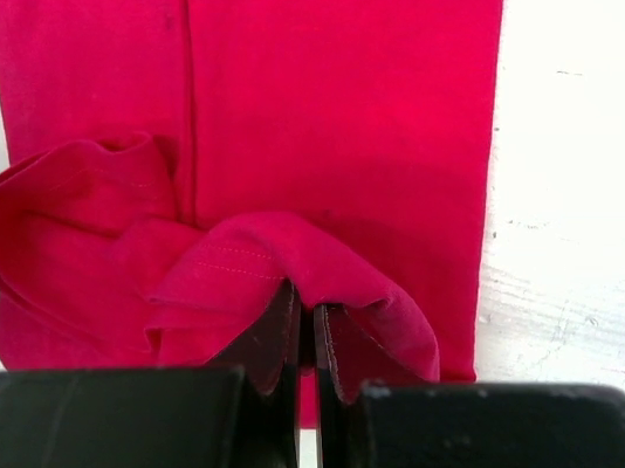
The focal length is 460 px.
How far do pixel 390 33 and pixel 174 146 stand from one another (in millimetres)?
101

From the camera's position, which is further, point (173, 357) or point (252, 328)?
point (173, 357)

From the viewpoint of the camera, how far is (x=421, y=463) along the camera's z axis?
30 mm

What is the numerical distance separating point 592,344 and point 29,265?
245 mm

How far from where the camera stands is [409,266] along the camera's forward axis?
18.9 cm

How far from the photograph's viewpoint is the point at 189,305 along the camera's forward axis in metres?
0.165

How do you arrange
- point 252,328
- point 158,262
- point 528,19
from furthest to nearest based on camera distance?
point 158,262 > point 528,19 > point 252,328

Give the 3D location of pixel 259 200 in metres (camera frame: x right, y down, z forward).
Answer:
(-0.023, -0.014, 0.200)

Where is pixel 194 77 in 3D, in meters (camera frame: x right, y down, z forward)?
(-0.050, -0.066, 0.195)

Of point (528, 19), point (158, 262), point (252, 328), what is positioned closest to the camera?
point (252, 328)

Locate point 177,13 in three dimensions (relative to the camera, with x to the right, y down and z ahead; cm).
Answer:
(-5.6, -9.2, 19.0)

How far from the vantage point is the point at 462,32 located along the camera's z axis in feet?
0.558

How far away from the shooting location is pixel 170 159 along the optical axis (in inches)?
7.98

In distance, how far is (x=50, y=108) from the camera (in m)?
0.212

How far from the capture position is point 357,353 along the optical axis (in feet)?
0.281

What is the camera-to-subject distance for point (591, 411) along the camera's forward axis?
1.26 inches

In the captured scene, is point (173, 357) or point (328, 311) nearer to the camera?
point (328, 311)

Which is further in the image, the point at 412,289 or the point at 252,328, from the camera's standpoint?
the point at 412,289

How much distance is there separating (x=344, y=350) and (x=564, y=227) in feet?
0.436

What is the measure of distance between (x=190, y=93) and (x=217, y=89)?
0.039ft

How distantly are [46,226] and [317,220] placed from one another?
0.406 ft

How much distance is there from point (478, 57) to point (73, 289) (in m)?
0.193

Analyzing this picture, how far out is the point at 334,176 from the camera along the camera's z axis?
19.2 cm
